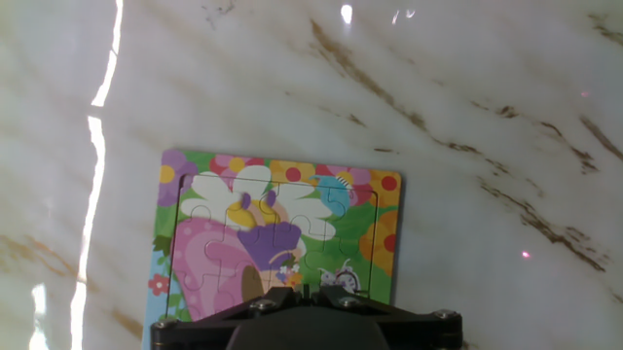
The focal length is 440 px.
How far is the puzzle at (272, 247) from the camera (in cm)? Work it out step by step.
True span ≈ 14.7 cm
Edge pixels: (154, 236), (393, 259)
Apparent span = √((393 − 154)² + (259 − 236)²) = 240 px
Depth = focal length × true span / apparent span = 440 × 14.7 / 240 = 26.9 cm
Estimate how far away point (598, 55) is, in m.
0.263
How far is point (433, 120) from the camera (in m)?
0.268
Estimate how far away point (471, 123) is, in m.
0.267
